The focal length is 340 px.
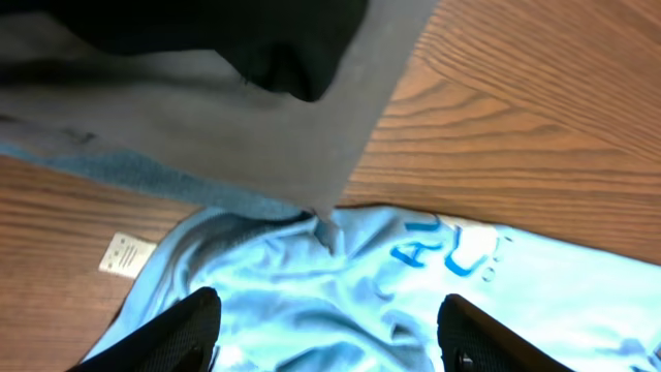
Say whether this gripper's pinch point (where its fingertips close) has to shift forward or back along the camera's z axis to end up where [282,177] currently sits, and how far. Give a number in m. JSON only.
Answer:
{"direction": "forward", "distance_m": 0.048}

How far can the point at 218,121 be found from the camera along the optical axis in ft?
0.385

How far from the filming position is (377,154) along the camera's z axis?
221mm

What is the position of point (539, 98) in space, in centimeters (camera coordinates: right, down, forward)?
(15.3, -6.5, 24.5)

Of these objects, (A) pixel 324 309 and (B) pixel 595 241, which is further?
(B) pixel 595 241

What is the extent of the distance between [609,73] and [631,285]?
26.9 centimetres

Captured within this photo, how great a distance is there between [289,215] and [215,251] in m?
0.051

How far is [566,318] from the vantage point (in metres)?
0.356

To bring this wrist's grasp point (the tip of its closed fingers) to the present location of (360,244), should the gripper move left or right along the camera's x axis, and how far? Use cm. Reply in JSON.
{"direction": "right", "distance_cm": 2.2}

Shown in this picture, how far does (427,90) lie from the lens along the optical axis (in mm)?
215

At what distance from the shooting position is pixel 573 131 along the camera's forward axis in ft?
0.878

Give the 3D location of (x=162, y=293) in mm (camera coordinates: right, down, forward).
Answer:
(-105, 66, 207)

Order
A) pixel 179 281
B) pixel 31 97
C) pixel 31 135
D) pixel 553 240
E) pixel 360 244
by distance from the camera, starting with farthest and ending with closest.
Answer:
pixel 553 240 → pixel 360 244 → pixel 179 281 → pixel 31 135 → pixel 31 97

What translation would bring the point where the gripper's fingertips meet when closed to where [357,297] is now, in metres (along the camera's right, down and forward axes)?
(0.021, 0.051, 0.163)

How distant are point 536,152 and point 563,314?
20.3cm

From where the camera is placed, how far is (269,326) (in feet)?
0.794

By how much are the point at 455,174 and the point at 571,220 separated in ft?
0.497

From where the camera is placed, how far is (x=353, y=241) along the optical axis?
23.7 centimetres

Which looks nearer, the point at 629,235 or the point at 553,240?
the point at 553,240

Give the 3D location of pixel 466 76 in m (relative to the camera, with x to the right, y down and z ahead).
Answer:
(0.088, -0.072, 0.220)

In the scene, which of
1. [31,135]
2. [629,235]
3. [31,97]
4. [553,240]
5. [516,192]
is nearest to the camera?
[31,97]

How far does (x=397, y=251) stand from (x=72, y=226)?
8.06 inches

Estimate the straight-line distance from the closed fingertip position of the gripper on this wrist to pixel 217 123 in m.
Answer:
0.072

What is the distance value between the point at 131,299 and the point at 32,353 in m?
0.066

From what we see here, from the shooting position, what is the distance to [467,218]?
269 mm

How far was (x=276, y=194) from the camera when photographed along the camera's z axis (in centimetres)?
15.1
